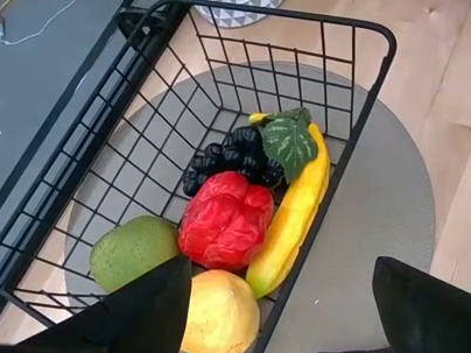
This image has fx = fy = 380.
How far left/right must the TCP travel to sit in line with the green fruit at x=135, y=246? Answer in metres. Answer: Left 0.103 m.
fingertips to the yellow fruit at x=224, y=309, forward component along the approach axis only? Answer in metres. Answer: 0.129 m.
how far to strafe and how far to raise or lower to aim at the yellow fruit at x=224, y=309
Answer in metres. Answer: Left 0.026 m, down 0.098 m.
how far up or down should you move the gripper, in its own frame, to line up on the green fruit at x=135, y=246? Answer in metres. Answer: Down 0.077 m.
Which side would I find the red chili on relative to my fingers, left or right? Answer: Left.
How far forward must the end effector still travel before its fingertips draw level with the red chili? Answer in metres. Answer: 0.171 m.
